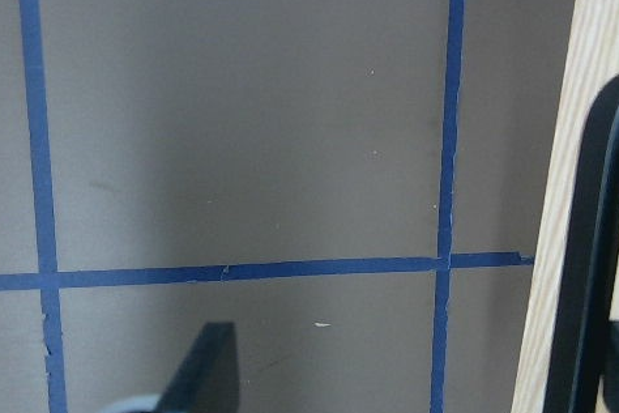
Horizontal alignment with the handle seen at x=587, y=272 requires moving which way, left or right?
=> Right.
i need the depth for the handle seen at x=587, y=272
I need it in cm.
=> About 13.7 centimeters.
